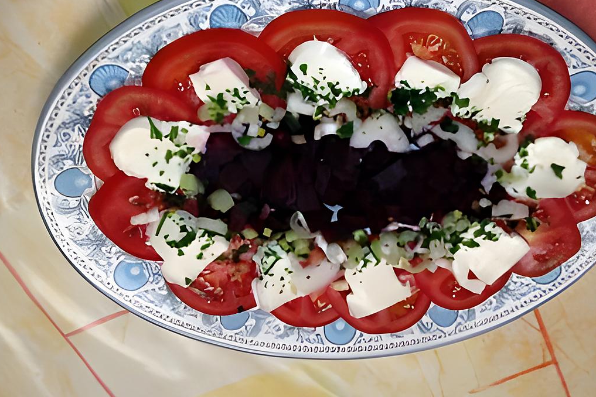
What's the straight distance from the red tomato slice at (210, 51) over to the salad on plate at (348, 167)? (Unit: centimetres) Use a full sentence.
The direct distance between the red tomato slice at (210, 51) and the salad on plate at (348, 167) works out to 10.3 cm.
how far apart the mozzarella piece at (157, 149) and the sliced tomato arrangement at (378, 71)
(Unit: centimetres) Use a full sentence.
The distance separating the mozzarella piece at (157, 149) and the sliced tomato arrangement at (378, 71) is roughly 13.3 cm.
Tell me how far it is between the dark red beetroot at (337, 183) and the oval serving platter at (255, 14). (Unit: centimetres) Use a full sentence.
The 3D distance between the dark red beetroot at (337, 183) and the oval serving platter at (255, 14) comes to 10.7 cm.
